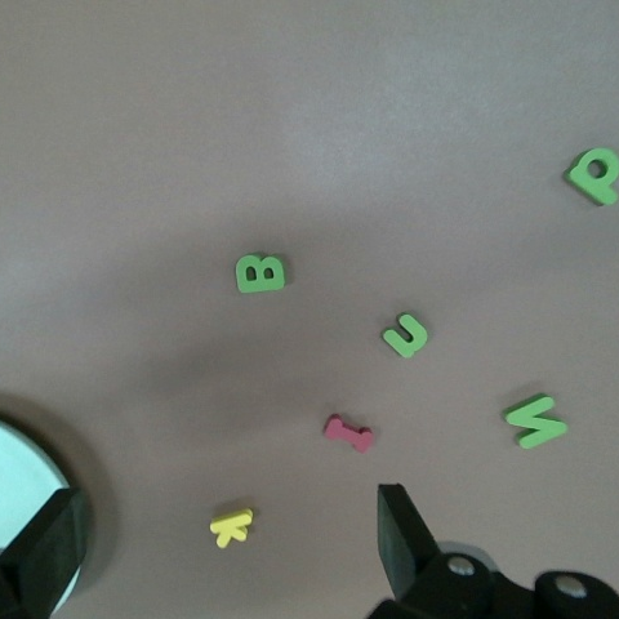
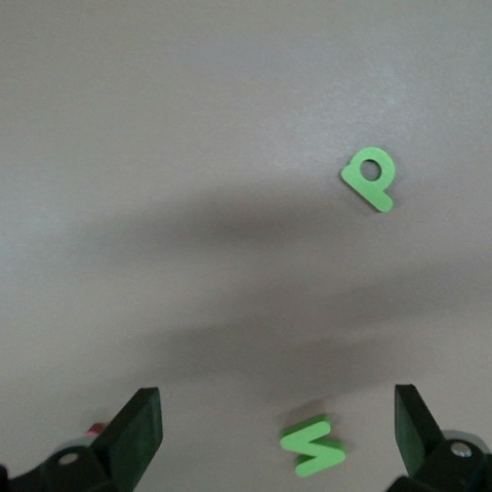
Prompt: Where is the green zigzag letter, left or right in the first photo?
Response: right

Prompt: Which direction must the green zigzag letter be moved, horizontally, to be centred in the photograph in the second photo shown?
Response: left

